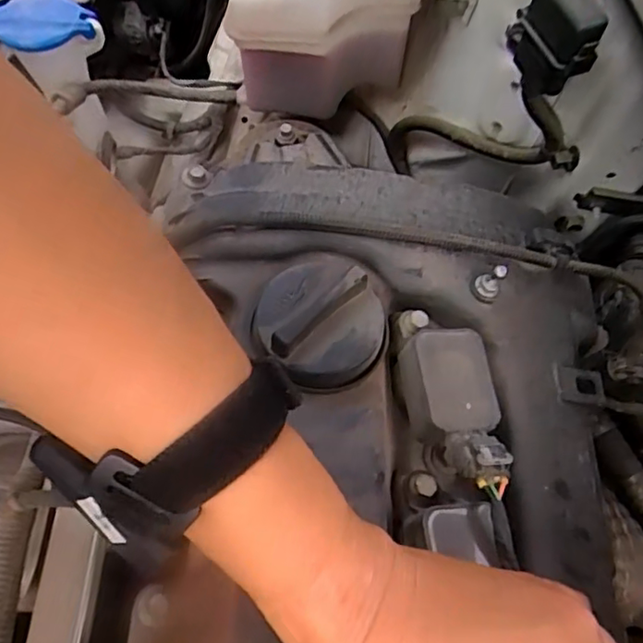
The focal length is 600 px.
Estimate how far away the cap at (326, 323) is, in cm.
30.0
